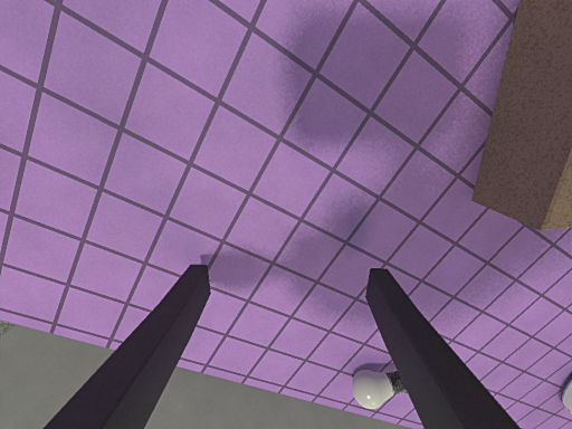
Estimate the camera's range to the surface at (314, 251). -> Estimated at 123 mm.
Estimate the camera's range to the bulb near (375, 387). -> Estimated at 147 mm.
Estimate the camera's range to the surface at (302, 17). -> Estimated at 85 mm.
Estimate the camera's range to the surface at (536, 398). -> Estimated at 200 mm.
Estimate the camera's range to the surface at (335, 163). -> Estimated at 107 mm.
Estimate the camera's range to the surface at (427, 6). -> Estimated at 88 mm.
